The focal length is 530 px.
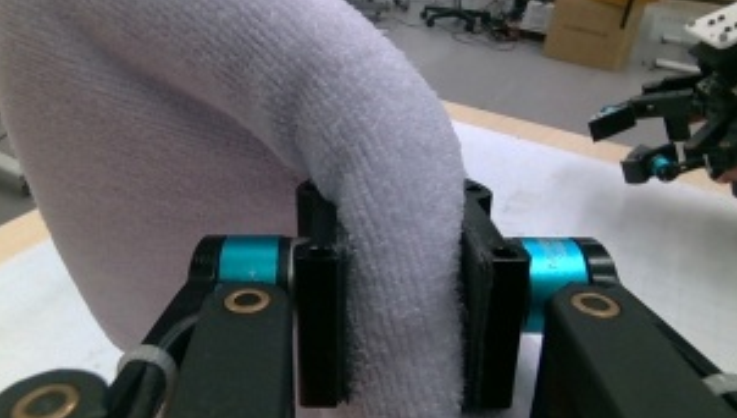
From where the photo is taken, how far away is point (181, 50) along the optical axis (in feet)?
0.29

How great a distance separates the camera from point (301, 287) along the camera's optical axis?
3.00 inches

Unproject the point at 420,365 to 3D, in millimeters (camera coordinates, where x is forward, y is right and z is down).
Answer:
(81, 8, 23)

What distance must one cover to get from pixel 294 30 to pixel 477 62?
305.9 centimetres

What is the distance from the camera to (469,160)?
0.56 meters

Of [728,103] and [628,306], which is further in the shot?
[728,103]

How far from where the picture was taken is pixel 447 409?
81 millimetres

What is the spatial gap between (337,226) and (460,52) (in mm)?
3245

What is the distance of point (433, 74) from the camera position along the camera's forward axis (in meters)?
2.75

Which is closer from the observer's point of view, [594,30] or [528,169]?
[528,169]

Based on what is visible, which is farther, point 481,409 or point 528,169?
point 528,169

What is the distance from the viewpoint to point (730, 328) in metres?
0.38

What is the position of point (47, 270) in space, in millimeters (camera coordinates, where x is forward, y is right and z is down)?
(364, -230, 44)

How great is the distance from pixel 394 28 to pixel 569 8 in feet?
3.63

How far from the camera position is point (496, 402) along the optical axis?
0.08 metres

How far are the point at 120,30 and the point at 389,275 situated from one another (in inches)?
2.36

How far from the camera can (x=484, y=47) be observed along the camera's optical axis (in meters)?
3.25
